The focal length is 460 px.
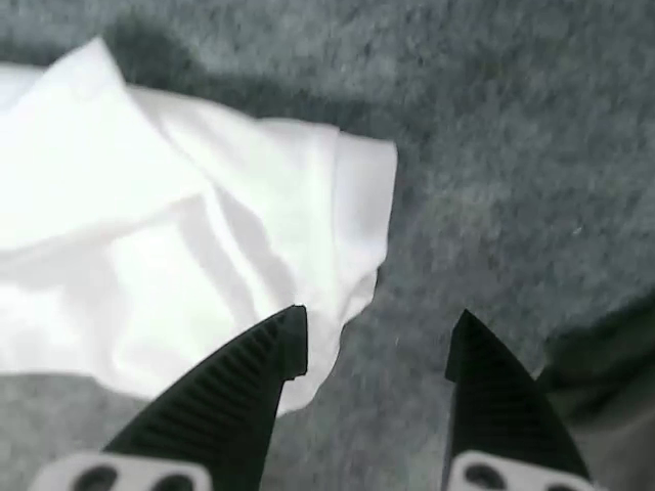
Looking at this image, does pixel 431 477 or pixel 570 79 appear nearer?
pixel 570 79

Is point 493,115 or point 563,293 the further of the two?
point 563,293

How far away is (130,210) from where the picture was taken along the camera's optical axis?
163 millimetres

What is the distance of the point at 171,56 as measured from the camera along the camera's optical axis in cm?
15.0

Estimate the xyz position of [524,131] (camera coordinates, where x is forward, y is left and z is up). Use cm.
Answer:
(15.5, -6.3, 3.9)

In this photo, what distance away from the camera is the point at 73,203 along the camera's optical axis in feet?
0.535

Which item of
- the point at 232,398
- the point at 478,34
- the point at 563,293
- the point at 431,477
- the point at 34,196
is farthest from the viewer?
the point at 431,477

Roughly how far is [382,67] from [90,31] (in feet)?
0.307

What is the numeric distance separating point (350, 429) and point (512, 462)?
0.517ft

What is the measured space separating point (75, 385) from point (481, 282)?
0.190 m

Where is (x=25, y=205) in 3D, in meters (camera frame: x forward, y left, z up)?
(0.165, 0.112, 0.015)

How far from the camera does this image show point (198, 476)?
2.84 inches

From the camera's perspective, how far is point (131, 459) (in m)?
0.074

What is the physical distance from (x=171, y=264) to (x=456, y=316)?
0.377 feet

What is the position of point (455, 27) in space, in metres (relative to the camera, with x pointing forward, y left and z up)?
(0.142, -0.036, 0.067)

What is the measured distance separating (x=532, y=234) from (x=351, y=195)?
0.072m

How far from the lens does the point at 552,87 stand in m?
0.149

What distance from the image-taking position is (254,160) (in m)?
0.152

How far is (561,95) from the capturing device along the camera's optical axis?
15.0cm

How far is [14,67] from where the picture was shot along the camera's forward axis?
0.153 metres

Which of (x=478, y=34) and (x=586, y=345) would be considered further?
(x=586, y=345)

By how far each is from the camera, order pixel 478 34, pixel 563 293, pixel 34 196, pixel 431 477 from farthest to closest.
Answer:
pixel 431 477, pixel 563 293, pixel 34 196, pixel 478 34

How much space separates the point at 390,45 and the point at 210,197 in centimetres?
7.7
